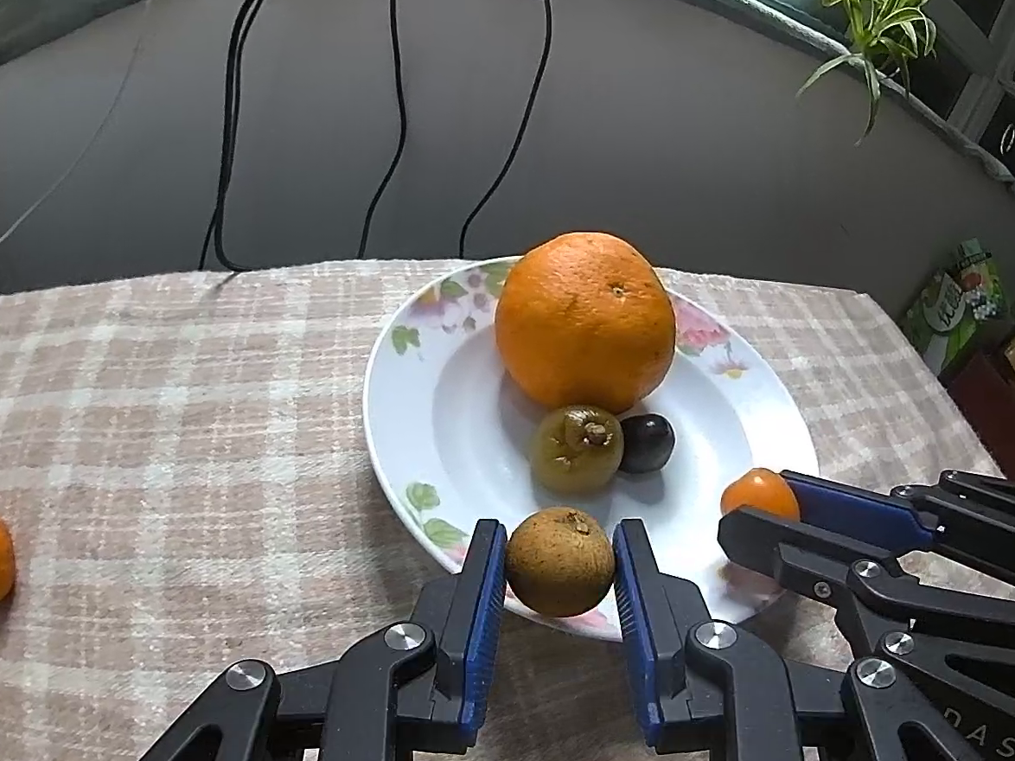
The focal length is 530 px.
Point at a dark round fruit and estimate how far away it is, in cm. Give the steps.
Position in the image: (646, 444)
Edge pixels: (646, 474), (649, 413)
Size in the image = sqrt((649 - 646)^2 + (474 - 413)^2) = 61 px
Physical size ≈ 2.3 cm
Distance = focal length * physical size / size in the image = 530 * 2.3 / 61 = 20.0 cm
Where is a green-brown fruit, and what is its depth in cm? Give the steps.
Position in the image: (574, 450)
Edge pixels: (529, 450), (623, 450)
Size in the image = 623 - 529 = 94 px
Physical size ≈ 3.3 cm
Distance = focal length * physical size / size in the image = 530 * 3.3 / 94 = 18.6 cm
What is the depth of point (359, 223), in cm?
37.5
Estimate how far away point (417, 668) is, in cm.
7.4
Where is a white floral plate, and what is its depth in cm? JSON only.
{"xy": [415, 431], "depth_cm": 17.0}
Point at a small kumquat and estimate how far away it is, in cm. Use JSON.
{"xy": [758, 495], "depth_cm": 14.9}
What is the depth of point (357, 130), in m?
0.321
